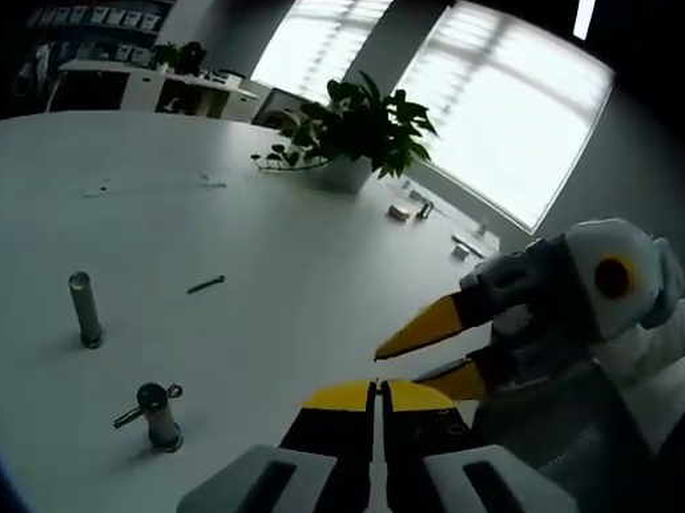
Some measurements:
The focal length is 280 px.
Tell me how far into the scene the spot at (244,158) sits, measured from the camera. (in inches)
27.9 inches

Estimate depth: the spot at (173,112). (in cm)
288.6 centimetres

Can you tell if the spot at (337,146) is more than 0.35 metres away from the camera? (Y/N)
Y

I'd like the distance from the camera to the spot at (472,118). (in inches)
81.2 inches

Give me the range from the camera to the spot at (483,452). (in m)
0.052 metres

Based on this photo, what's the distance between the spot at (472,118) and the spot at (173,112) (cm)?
355.9 centimetres

